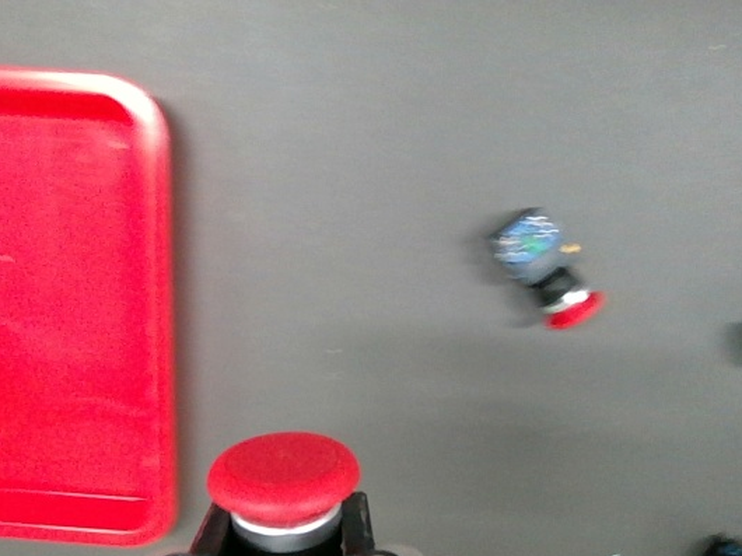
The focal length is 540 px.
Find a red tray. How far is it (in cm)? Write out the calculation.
Location: (24, 293)
Endpoints: (24, 70), (24, 537)
Size in pixels = 537 − 70 = 467 px
Physical size ≈ 33.1 cm
Depth = focal length × physical size / size in pixels = 540 × 33.1 / 467 = 38.3 cm
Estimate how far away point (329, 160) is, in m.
0.358
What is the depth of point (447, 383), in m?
0.398
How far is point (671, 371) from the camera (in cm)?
39.0
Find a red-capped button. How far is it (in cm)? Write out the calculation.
Location: (280, 479)
Endpoints: (207, 479), (359, 479)
Size in pixels = 359 − 207 = 152 px
Physical size ≈ 4.0 cm
Depth = focal length × physical size / size in pixels = 540 × 4.0 / 152 = 14.2 cm
